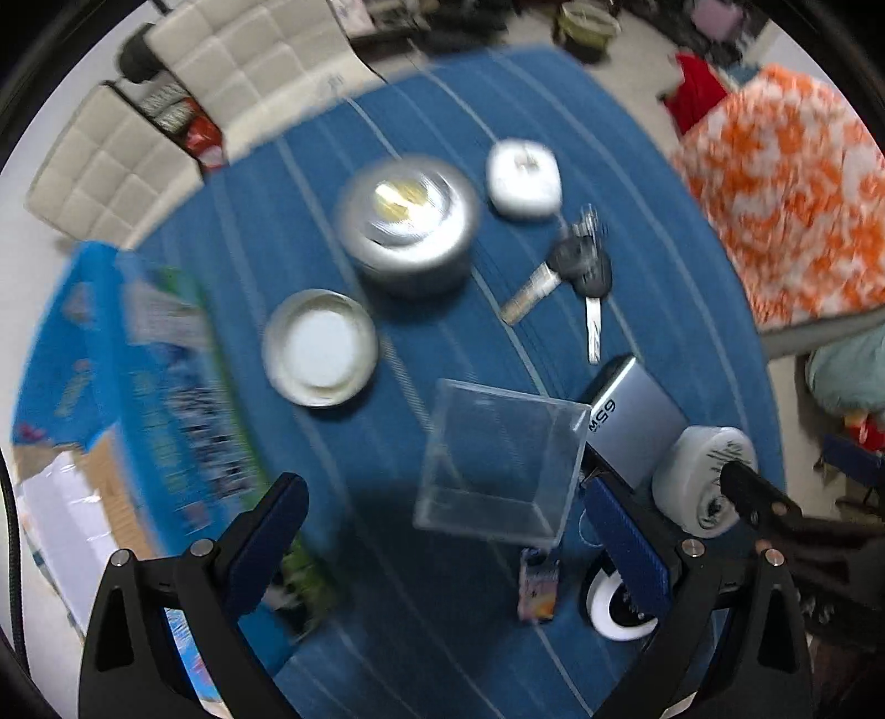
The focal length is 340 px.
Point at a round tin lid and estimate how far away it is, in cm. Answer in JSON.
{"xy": [321, 346], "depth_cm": 16.9}
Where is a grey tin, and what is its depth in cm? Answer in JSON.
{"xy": [409, 222], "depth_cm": 14.0}
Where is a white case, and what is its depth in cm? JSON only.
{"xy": [522, 177], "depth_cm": 16.4}
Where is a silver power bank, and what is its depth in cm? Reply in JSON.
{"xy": [636, 415], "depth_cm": 15.3}
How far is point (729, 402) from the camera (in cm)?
16.0
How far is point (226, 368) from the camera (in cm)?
18.9
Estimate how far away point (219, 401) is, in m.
0.169
